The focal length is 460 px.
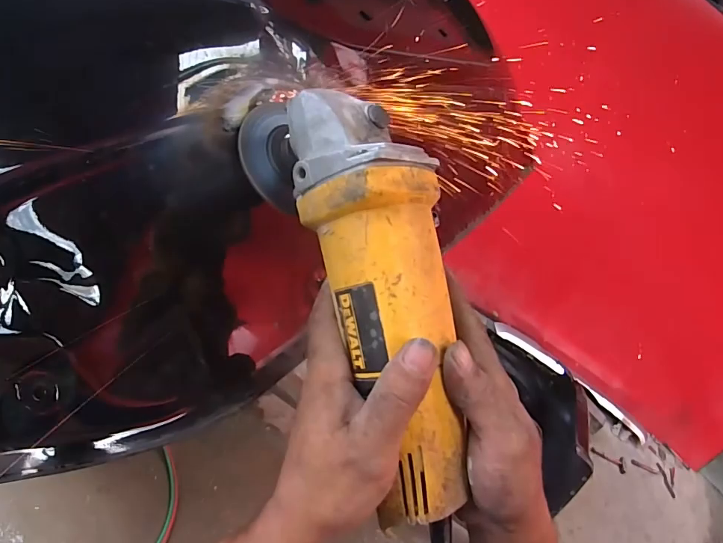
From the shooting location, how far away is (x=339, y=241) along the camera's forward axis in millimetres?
242

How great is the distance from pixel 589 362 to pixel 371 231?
9.609ft

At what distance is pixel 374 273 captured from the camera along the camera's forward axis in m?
0.233

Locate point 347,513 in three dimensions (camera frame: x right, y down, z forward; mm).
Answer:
(-3, 123, 211)

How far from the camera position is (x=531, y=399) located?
86.09 inches

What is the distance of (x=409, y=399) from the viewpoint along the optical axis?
211 mm

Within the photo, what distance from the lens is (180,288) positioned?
0.262m

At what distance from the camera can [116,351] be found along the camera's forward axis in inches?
9.03

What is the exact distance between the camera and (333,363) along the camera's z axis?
0.242 metres

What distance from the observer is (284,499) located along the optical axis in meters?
0.224

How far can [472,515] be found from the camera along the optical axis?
0.259m

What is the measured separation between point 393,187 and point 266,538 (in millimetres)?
206

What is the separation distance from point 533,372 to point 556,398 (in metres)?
0.197

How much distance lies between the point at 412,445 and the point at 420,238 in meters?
0.109

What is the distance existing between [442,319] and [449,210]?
0.319m

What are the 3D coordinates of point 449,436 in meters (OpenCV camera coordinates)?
(0.051, 0.088, 0.235)

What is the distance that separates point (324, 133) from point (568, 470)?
88.81 inches

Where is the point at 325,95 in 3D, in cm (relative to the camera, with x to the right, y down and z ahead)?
(-1.7, -10.4, 25.6)
